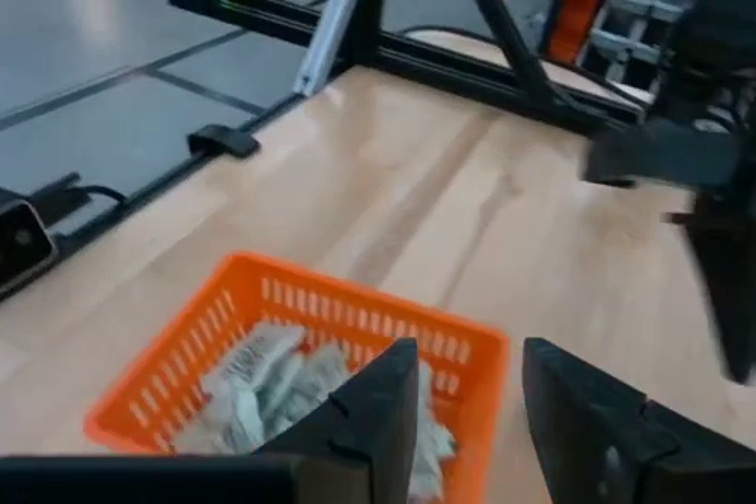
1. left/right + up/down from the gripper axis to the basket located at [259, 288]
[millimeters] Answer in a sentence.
The sideways and vertical offset from the gripper's axis to the basket located at [259, 288] is 99 millimeters left and 43 millimeters down.
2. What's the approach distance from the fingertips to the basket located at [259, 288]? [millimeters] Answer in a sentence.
To be level with the basket located at [259, 288], the gripper must still advance 150 millimeters.
